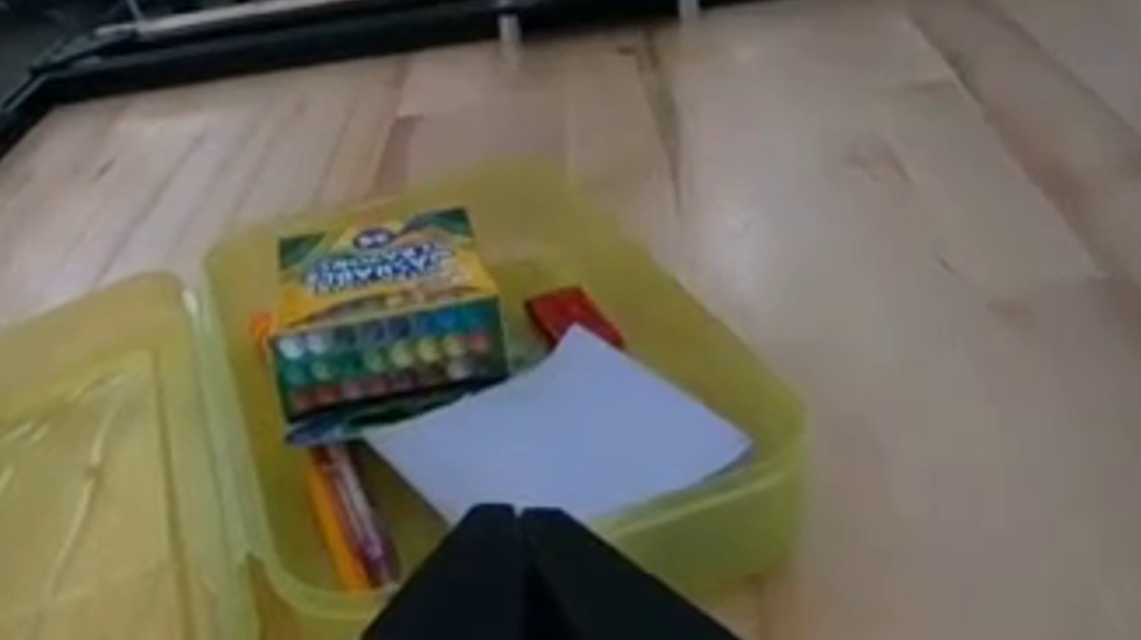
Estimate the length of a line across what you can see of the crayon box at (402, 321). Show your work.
Actual size ≈ 7.1 cm
Opposite edges: (269, 345), (497, 305)
Apparent size = √((497 - 269)² + (345 - 305)²) = 231 px
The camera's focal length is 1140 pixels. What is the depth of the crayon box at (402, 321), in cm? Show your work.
Depth = focal length × actual size / apparent size = 1140 × 7.1 / 231 = 35.0 cm
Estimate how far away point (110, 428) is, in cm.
39.5
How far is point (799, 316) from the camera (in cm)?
38.5
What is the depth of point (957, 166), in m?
0.457
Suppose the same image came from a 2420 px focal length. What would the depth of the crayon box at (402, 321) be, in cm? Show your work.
Depth = focal length × actual size / apparent size = 2420 × 7.1 / 231 = 74.4 cm
